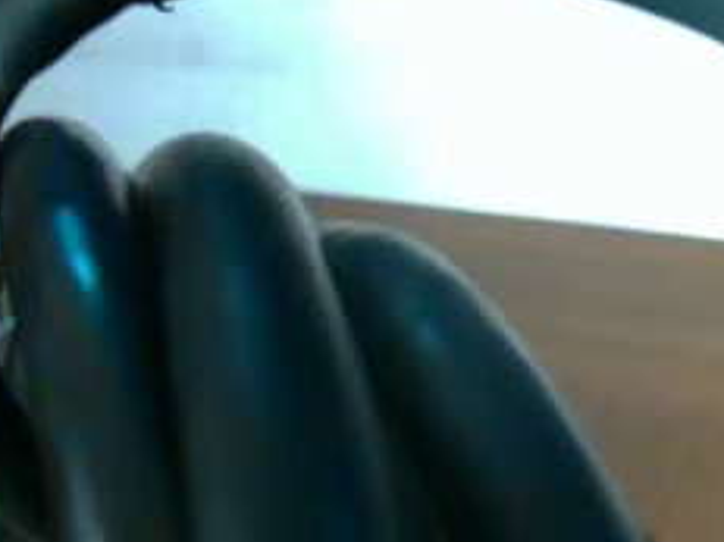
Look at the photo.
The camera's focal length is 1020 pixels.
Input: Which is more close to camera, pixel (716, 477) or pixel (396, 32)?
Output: Pixel (716, 477)
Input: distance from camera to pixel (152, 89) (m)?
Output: About 0.874 meters
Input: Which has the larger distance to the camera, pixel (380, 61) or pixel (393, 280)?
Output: Pixel (380, 61)
